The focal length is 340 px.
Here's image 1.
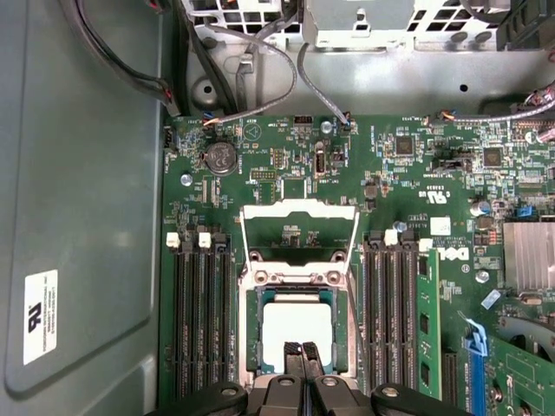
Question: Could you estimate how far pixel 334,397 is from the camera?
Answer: The camera is 9.8 centimeters from pixel 334,397.

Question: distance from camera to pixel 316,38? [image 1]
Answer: Pixel 316,38 sits about 15.8 centimeters away.

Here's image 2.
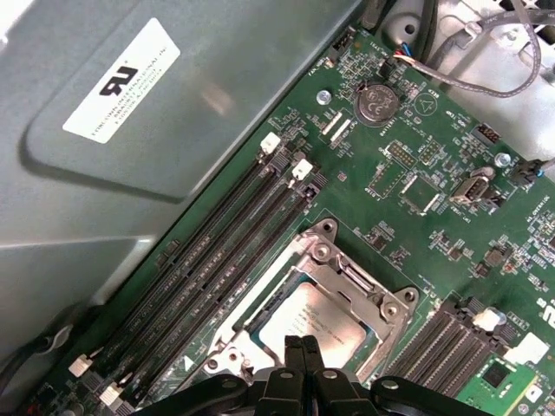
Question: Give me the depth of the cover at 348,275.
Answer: Its depth is about 17.5 centimeters.

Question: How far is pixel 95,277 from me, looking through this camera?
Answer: 16.1 centimeters from the camera.

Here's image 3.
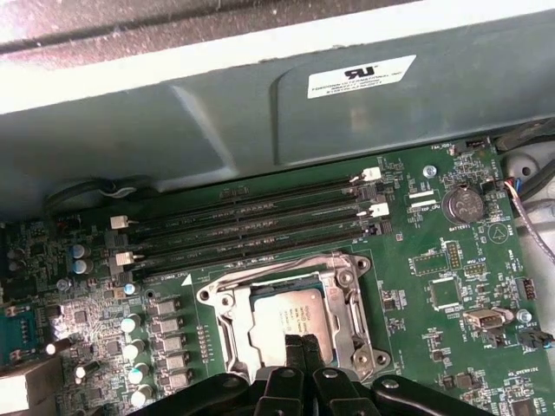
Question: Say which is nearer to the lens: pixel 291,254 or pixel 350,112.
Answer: I'd say pixel 350,112.

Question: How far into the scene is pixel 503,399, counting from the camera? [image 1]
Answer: 19.1 centimeters from the camera.

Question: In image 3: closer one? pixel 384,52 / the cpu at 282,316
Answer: Should be pixel 384,52.

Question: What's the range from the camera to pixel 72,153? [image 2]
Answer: I'd say 7.8 centimeters.

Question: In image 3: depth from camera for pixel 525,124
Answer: It's about 20.1 centimeters away.

